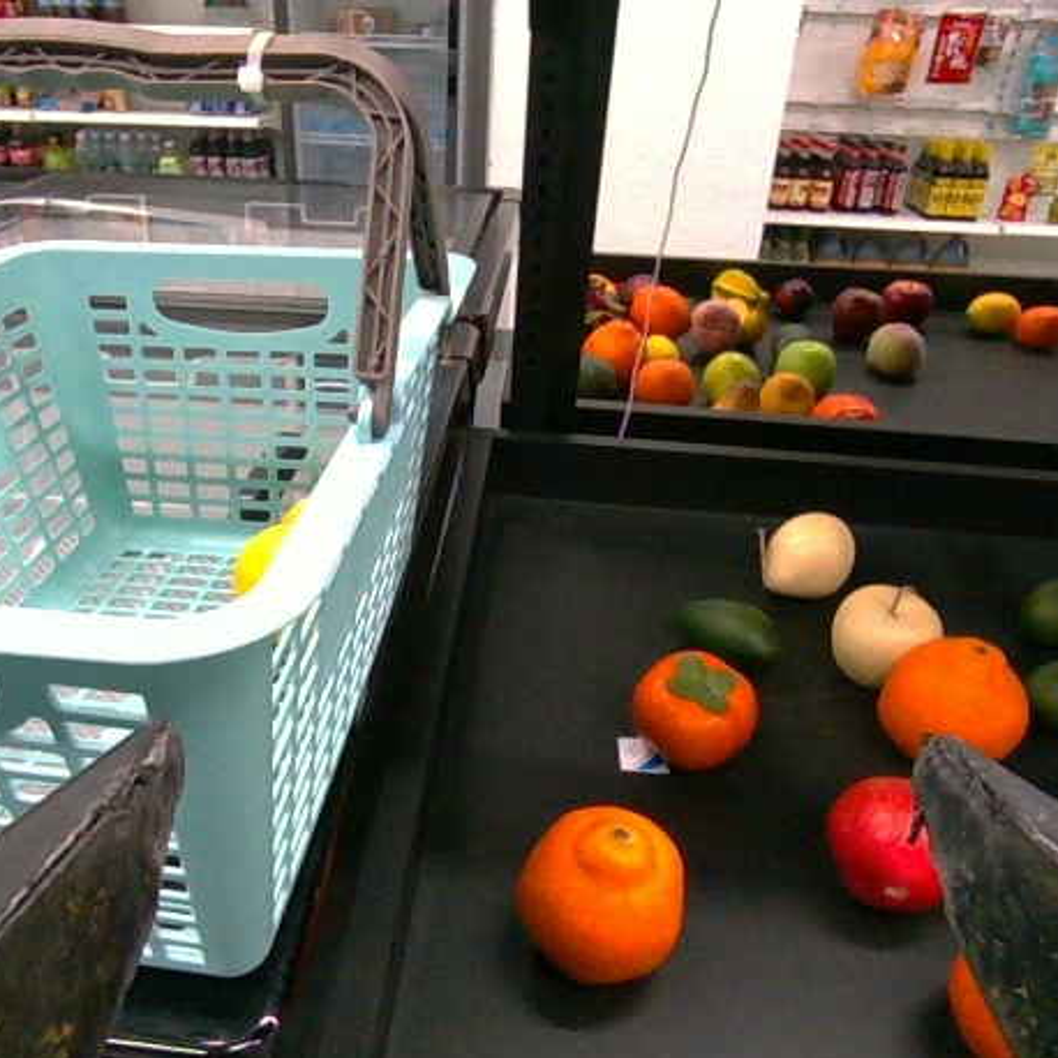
From the image, the width of the orange is estimated at 9 centimetres.
When the teal basket and the orange are compared by camera distance, the farther is the teal basket.
The Euclidean distance from the teal basket at x=77, y=463 to the orange at x=604, y=888 measures 40 centimetres.
